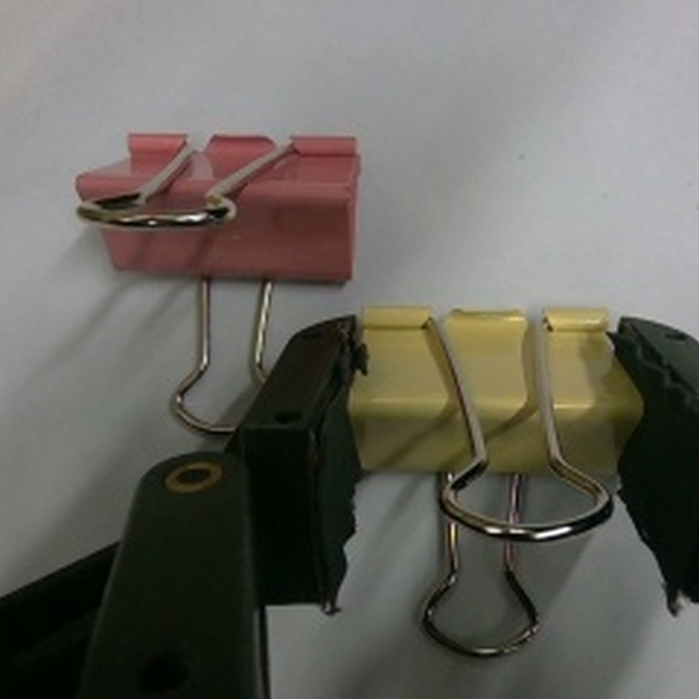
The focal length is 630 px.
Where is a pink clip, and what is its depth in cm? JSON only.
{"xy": [289, 234], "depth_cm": 10.4}
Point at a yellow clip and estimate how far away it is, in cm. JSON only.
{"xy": [403, 403], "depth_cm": 8.4}
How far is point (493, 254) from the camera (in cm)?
11.9
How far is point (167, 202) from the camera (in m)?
0.10
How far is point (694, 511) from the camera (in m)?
0.07
